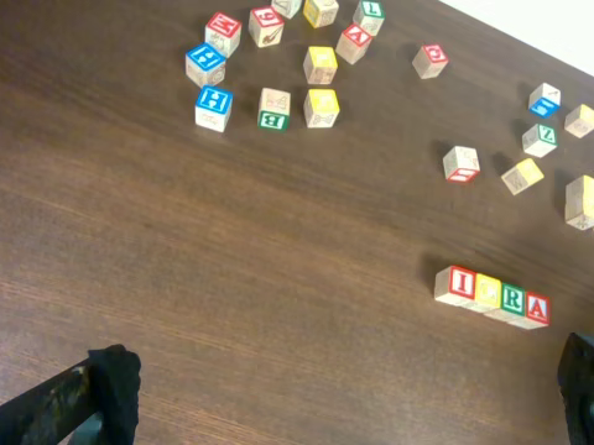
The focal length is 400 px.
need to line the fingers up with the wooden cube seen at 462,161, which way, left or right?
right
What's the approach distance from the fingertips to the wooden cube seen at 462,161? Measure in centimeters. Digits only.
38.8
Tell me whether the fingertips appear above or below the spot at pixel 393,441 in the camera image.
above
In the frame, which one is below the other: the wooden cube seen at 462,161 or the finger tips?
the finger tips
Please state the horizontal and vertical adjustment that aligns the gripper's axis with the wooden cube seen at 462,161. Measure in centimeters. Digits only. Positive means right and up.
14.7, -7.1
